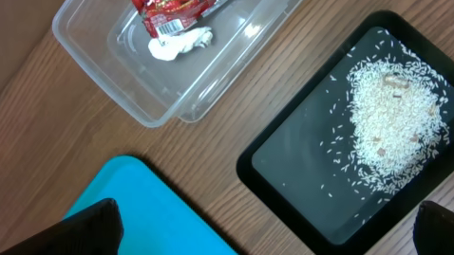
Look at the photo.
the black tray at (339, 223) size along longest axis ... 29.2 cm
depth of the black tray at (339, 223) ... 40.6 cm
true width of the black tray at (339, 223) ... 20.1 cm
